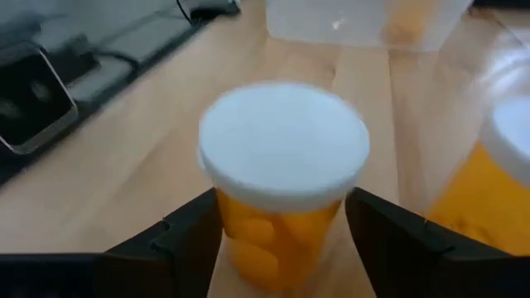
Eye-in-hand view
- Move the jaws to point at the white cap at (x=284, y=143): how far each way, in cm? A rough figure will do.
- 0 cm left, 3 cm up
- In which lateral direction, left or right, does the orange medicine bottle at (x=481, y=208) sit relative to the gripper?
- right
